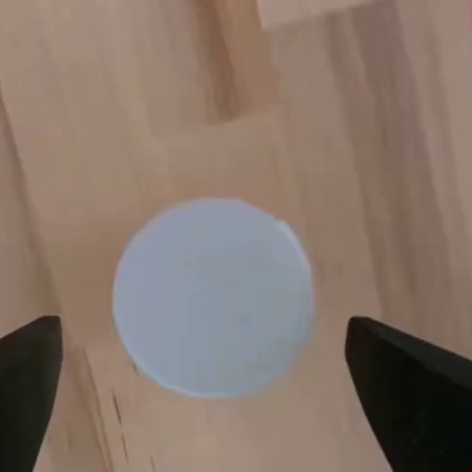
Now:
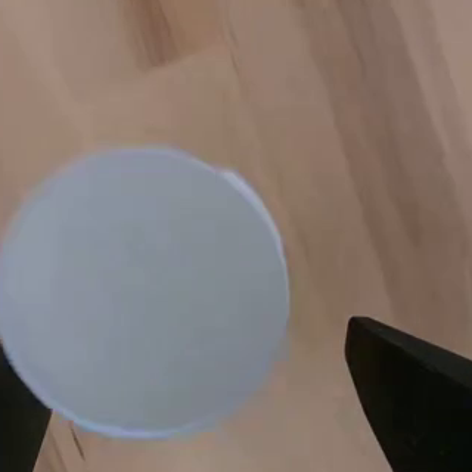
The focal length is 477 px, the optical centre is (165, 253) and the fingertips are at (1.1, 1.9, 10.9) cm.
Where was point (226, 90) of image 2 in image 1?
[274, 146]
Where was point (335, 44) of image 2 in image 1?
[366, 120]
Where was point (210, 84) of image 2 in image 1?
[262, 139]
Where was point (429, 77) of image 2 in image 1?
[437, 152]
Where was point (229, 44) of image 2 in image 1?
[282, 110]
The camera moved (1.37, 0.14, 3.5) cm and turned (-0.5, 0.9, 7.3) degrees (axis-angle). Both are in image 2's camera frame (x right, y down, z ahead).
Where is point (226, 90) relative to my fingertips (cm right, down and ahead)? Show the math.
Same point in image 1: (274, 146)
Lens distortion: small
Corrected for the turn = (274, 146) rotated by (0.5, -0.9, -7.3) degrees = (252, 129)
Disparity in y = 129 - 90 = 39 px
Pixels from centre = 129 - 253 = -124 px
Depth = (focal length * move down - pixels from centre * move ahead) / disparity = (477 * 0.14 - (-124) * 3.5) / 39 = (66.78 - (-434)) / 39 = 500.78 / 39 = 12.8 cm
Right of the camera = (x - centre x) * depth / focal length = (226 - 165) * 12.8 / 477 = 1.6 cm
Down from the camera = (y - centre y) * depth / focal length = (90 - 253) * 12.8 / 477 = -4.4 cm
From the fingertips = (right, down, depth) - fingertips = (1.6, -4.4, 12.8) - (1.1, 1.9, 10.9) = (0.5, -6.3, 1.9) cm
Between the fingers? no
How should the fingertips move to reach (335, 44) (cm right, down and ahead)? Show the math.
Same point in image 1: (366, 120)
Lens distortion: small
Corrected for the turn = (366, 120) rotated by (0.5, -0.9, -7.3) degrees = (339, 92)
Disparity in y = 92 - 44 = 48 px
Pixels from centre = 92 - 253 = -161 px
Depth = (focal length * move down - pixels from centre * move ahead) / disparity = (477 * 0.14 - (-161) * 3.5) / 48 = (66.78 - (-563.5)) / 48 = 630.28 / 48 = 13.1 cm
Right of the camera = (x - centre x) * depth / focal length = (335 - 165) * 13.1 / 477 = 4.7 cm
Down from the camera = (y - centre y) * depth / focal length = (44 - 253) * 13.1 / 477 = -5.7 cm
From the fingertips = (right, down, depth) - fingertips = (4.7, -5.7, 13.1) - (1.1, 1.9, 10.9) = (3.6, -7.6, 2.2) cm
Between the fingers? no
